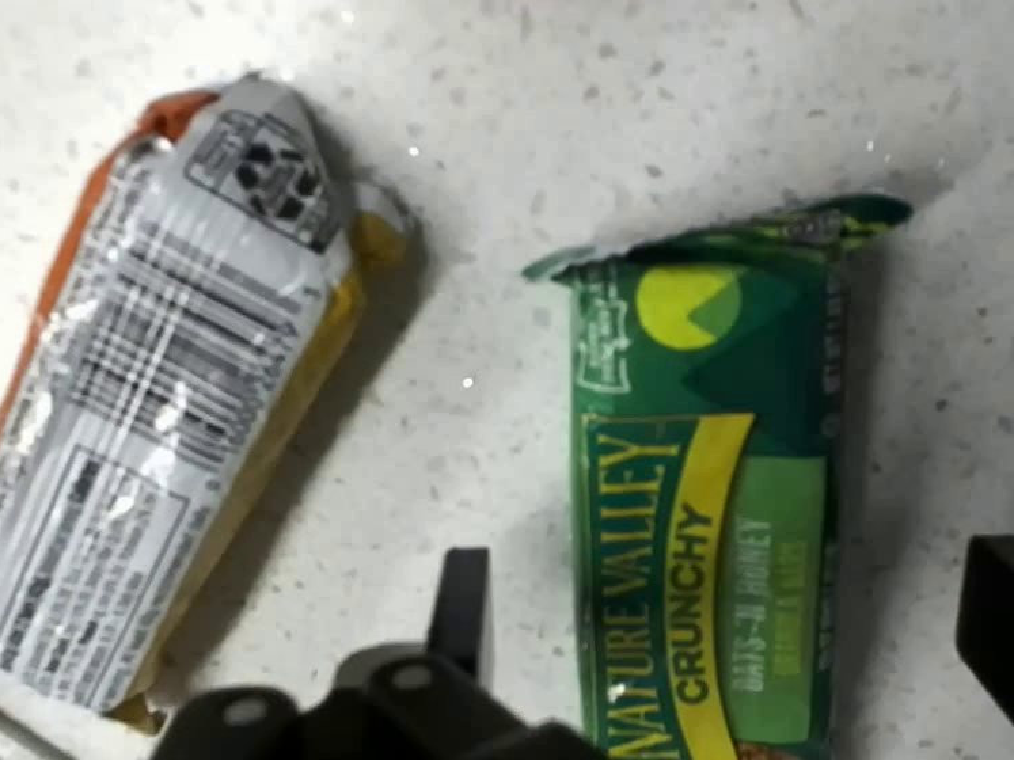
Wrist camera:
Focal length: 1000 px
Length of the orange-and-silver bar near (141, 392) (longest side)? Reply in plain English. The longest measurement of the orange-and-silver bar near (141, 392) is around 10.6 centimeters.
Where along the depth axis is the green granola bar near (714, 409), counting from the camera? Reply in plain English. The green granola bar near (714, 409) lies at roughly 14.5 centimeters from the camera.
